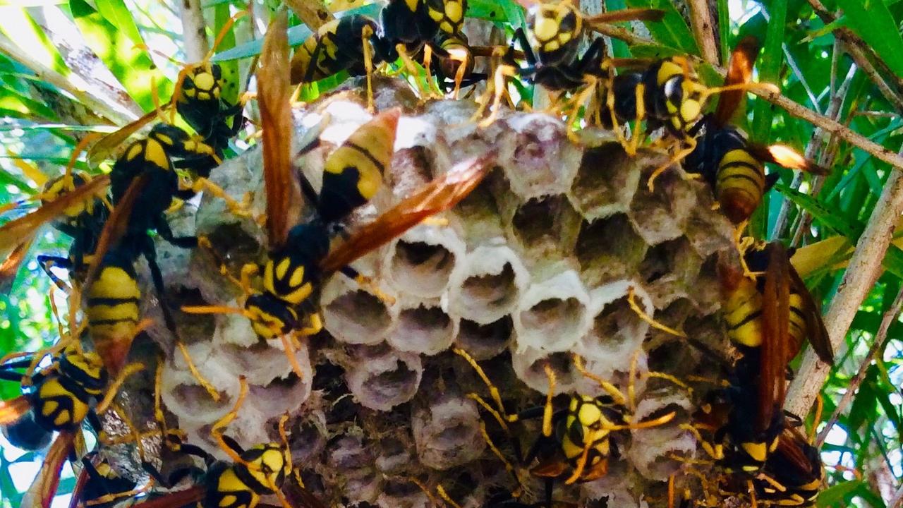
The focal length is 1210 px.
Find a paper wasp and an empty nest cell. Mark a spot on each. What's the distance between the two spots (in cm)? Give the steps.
Paper wasp: at (329, 208), depth ≈ 8.4 cm
Empty nest cell: at (423, 260), depth ≈ 8.7 cm
Offset across the image ≈ 0.7 cm
Depth offset = 8.7 − 8.4 = 0.3 cm
Straight-line distance = √(offset across the image² + depth offset²) = √(0.7² + 0.3²) = 0.8 cm
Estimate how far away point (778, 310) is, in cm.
8.4
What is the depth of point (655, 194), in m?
0.088
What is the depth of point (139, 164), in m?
0.089
